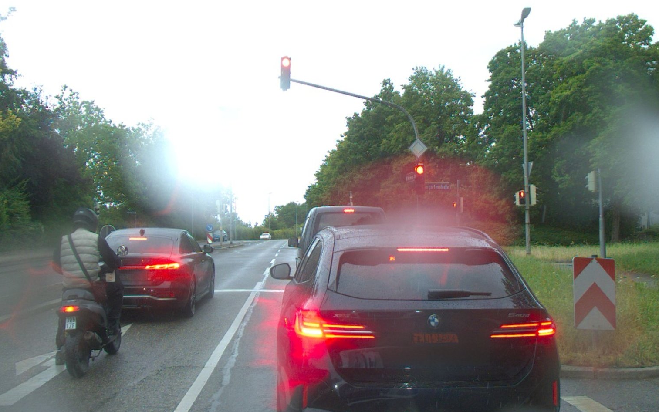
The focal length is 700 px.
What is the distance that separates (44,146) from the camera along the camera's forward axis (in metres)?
39.5

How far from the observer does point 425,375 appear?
4.12 m

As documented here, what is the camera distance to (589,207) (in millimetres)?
50055

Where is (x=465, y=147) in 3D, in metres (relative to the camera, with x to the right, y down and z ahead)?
(10.47, -4.26, 54.18)

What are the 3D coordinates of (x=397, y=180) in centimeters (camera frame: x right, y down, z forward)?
(580, -205, 6015)

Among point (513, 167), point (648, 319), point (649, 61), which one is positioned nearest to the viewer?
point (648, 319)

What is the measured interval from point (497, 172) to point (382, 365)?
156 ft

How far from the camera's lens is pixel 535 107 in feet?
155

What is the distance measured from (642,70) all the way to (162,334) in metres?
44.0

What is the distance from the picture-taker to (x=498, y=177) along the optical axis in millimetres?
50064

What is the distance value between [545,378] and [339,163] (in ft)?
224

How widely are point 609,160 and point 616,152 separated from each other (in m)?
1.18

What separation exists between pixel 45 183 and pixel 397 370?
40151mm

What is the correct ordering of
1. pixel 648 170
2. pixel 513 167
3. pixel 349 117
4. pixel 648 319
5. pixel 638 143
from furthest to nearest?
1. pixel 349 117
2. pixel 513 167
3. pixel 648 170
4. pixel 638 143
5. pixel 648 319

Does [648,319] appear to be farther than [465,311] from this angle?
Yes

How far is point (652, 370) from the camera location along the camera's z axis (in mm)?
7126

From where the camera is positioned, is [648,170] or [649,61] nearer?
[648,170]

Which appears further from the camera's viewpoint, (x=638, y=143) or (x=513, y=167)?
(x=513, y=167)

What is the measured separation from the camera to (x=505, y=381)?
4.19 meters

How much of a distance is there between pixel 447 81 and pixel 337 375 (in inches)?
2283

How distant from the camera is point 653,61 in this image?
4268 centimetres

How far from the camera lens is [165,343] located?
9.15 metres

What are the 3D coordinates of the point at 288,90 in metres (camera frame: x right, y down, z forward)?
(-1.13, -3.01, 19.30)
